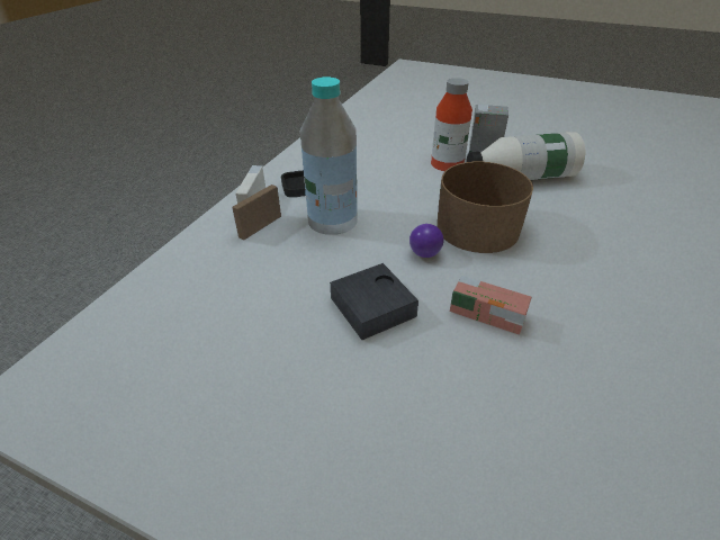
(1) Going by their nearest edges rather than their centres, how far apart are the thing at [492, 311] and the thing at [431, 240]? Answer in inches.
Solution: 2 in
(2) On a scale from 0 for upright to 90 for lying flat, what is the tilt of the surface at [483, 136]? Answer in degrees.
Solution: 0°
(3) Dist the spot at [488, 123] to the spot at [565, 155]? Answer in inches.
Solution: 5 in
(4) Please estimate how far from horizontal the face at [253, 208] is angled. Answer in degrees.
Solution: 89°
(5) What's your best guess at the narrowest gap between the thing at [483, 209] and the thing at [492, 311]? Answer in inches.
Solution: 3 in
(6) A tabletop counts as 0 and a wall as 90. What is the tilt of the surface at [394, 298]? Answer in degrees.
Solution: 0°
